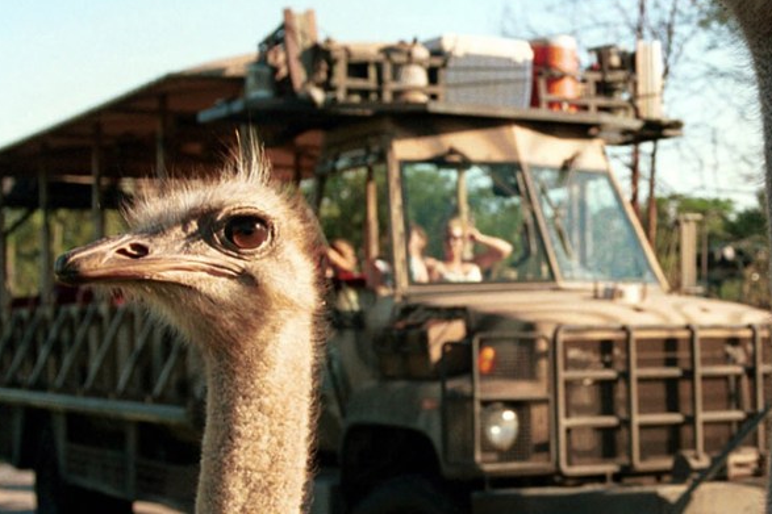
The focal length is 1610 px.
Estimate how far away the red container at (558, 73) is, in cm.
818.0
